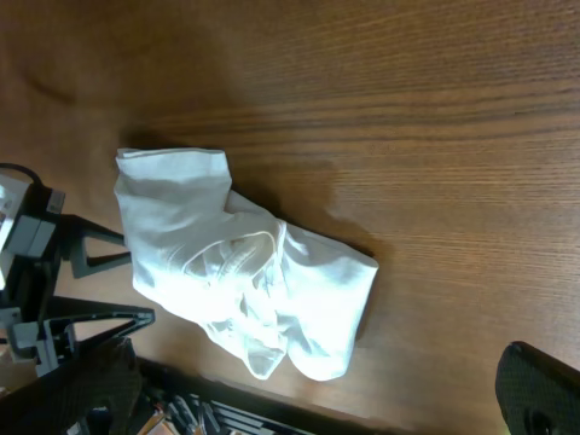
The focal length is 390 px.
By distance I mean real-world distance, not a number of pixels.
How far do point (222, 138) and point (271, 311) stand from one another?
143mm

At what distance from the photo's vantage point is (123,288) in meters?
0.514

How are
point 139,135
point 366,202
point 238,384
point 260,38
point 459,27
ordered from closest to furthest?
point 459,27
point 260,38
point 366,202
point 139,135
point 238,384

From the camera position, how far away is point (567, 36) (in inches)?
6.59

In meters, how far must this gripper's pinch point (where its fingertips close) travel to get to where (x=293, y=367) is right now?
0.350

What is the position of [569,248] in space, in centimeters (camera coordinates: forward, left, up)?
(21.4, -16.2, -1.8)

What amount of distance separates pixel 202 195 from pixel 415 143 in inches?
6.82

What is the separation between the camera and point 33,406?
6.5cm

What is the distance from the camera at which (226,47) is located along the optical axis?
25.9cm

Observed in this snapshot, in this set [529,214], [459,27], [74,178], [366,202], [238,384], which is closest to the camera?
[459,27]

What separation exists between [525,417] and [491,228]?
172mm

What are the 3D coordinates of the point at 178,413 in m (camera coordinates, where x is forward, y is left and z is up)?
(0.573, 0.159, -0.282)

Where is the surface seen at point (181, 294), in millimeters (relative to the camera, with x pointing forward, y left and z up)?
(328, 88, -63)

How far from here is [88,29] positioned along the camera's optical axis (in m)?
0.312

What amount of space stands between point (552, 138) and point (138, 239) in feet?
0.989

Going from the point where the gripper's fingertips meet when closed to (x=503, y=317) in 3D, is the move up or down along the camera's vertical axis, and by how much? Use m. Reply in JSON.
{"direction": "down", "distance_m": 0.034}

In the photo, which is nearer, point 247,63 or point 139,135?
point 247,63

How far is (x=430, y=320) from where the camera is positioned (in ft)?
0.961

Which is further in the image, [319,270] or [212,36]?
[319,270]

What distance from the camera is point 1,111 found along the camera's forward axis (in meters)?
0.436

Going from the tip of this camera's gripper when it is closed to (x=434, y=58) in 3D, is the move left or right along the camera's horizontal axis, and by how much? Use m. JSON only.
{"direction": "right", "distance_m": 0.069}

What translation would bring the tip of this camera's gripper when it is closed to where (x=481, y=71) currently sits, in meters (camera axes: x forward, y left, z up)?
(0.097, -0.091, 0.109)

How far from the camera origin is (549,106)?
184mm

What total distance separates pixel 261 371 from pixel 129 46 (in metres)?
0.291

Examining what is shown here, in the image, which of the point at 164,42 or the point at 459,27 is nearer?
the point at 459,27

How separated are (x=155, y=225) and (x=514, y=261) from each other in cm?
26.5

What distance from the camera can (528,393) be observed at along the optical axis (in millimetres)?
79
